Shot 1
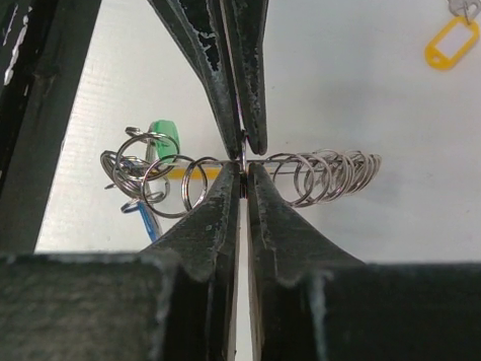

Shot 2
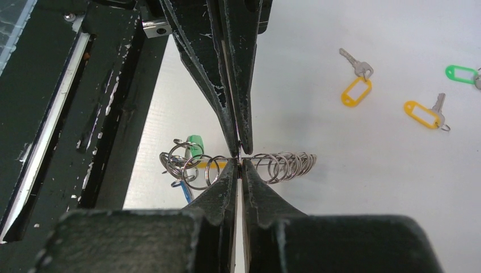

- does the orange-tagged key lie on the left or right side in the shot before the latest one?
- Right.
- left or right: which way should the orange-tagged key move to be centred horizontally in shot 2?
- Left.
